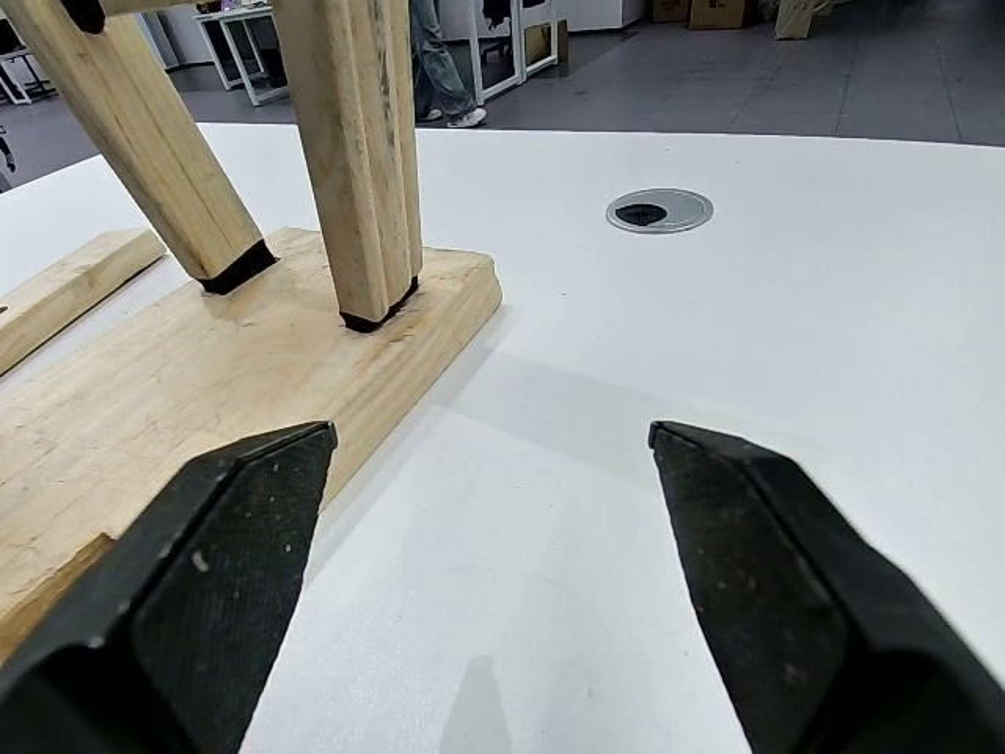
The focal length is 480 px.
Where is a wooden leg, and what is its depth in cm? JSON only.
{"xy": [123, 101], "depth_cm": 20.2}
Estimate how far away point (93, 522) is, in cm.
15.2
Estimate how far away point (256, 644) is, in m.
0.071
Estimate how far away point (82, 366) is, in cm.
21.6
